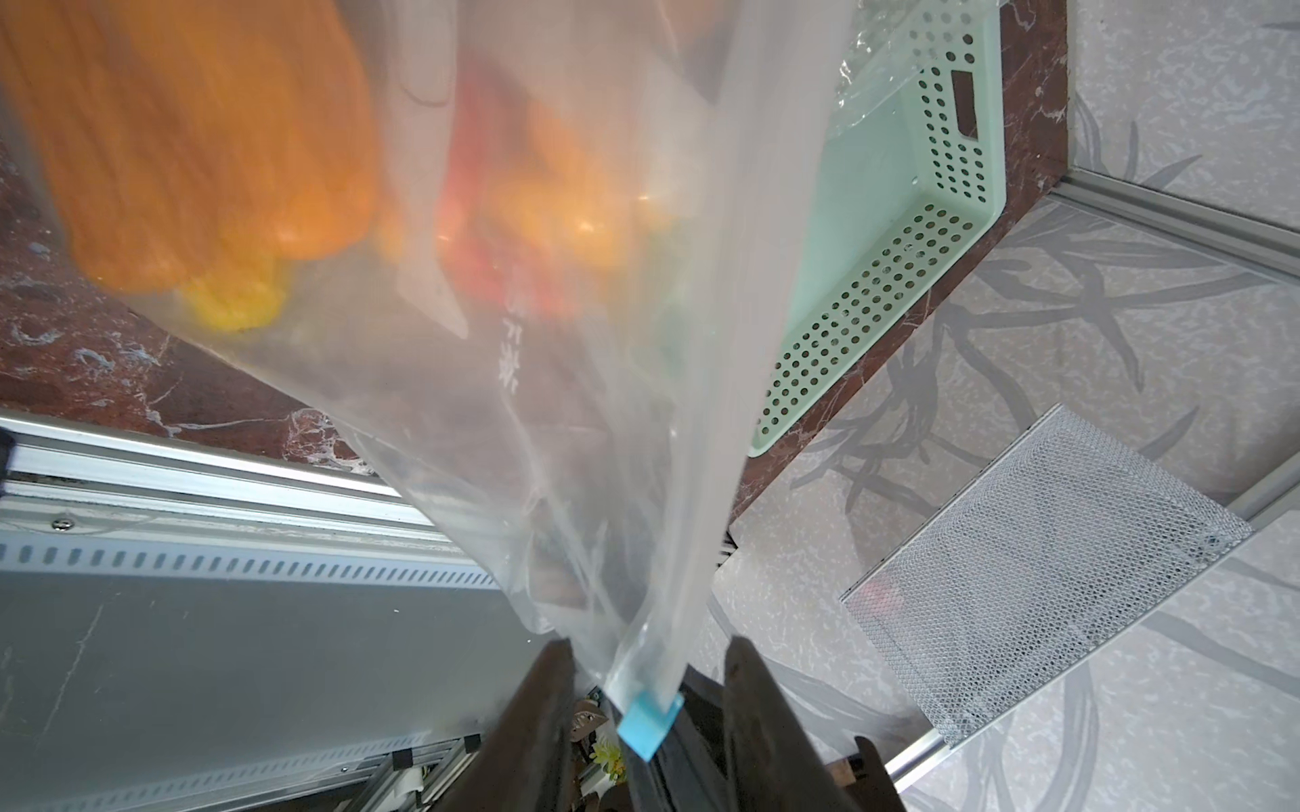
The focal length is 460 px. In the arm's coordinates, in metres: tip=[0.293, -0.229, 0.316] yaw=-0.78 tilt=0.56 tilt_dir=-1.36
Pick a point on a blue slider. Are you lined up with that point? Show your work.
Blue slider: pixel (647, 729)
Going straight down, the gripper lands at: (425, 180)
Gap right in the picture ≈ -0.003 m
Gap up in the picture ≈ -0.020 m
Picture right, in the arm's axes = (cos(yaw), sin(yaw)) = (cos(-0.78), sin(-0.78)) = (0.711, -0.703)
Picture up, in the arm's axes = (-sin(yaw), cos(yaw)) = (0.703, 0.711)
Move = gap right × picture right + gap up × picture up = -0.003 × (0.711, -0.703) + (-0.020) × (0.703, 0.711) = (-0.016, -0.012) m
New position = tip + move = (0.293, -0.229) + (-0.016, -0.012) = (0.277, -0.241) m
Distance to move = √((-0.016)² + (-0.012)²) = 0.02000 m
Lined up (within 0.02 m)? 0.02000 ≥ 0.02, so no
